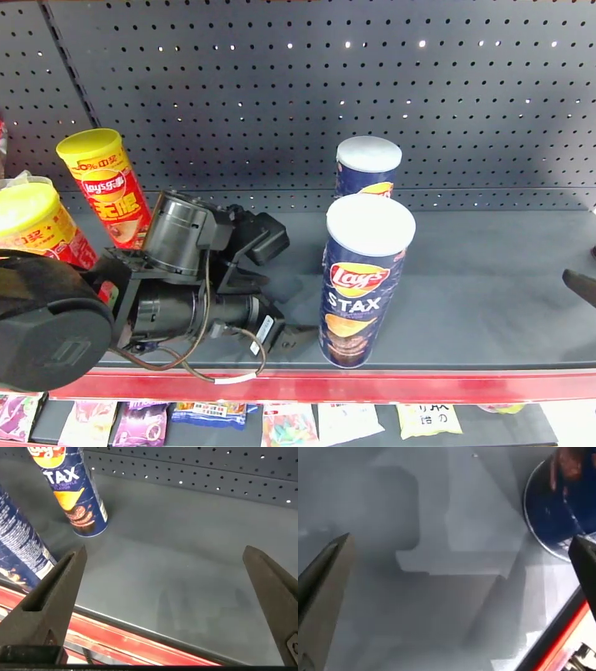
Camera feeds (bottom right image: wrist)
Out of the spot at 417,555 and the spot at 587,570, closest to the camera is the spot at 587,570.
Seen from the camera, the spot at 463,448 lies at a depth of 162 millimetres.
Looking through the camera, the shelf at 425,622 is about 146 millimetres away.
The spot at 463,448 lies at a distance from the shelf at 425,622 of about 102 millimetres.
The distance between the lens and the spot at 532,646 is 154 millimetres.
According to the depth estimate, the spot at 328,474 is 150 millimetres from the camera.
